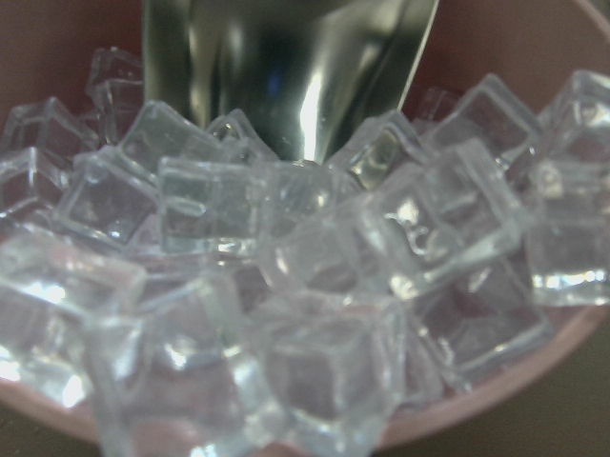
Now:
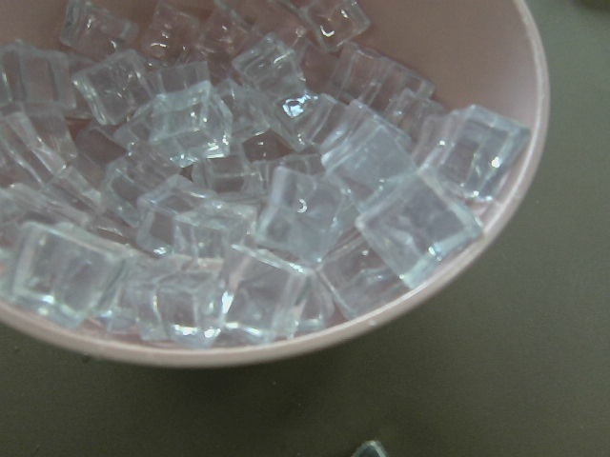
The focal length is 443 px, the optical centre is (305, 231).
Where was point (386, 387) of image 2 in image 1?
out of view
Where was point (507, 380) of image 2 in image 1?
out of view
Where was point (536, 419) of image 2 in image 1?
out of view
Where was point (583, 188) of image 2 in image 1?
out of view
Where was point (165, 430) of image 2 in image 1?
out of view
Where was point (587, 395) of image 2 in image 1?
out of view
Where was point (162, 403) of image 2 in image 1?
out of view
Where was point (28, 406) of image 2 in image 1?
out of view
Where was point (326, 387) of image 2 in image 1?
out of view
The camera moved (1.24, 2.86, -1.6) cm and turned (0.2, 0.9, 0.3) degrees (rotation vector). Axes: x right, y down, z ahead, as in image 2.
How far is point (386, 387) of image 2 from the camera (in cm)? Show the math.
Match in image 1: out of view, so can't triangulate
Depth by eye ≈ 18.8 cm
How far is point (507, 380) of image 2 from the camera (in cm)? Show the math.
Match in image 1: out of view, so can't triangulate
Depth by eye ≈ 19.2 cm
